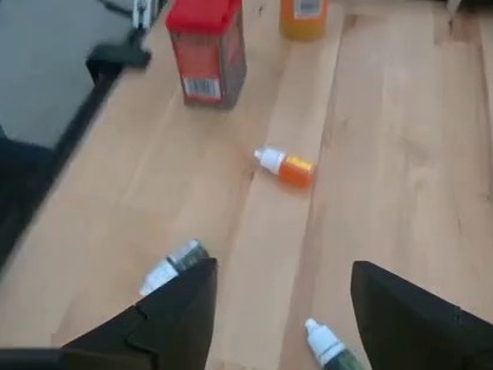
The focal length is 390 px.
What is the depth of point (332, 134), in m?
0.319
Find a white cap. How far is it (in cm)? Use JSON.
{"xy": [326, 345], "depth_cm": 21.7}
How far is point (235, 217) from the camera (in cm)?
28.0
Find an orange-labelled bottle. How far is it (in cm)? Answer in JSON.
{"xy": [289, 167], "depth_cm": 28.3}
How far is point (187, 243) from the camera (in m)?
0.251
